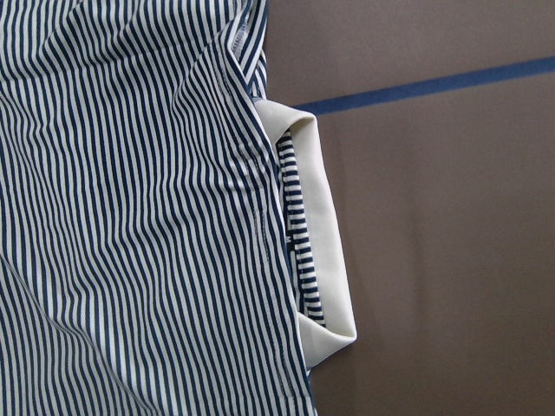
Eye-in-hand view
camera-to-surface at (303, 127) distance: 26.2 cm
the surface at (475, 394) depth value: 25.6 cm
depth reading for the surface at (239, 205): 26.5 cm
sensor-to-surface at (270, 396) distance: 26.0 cm
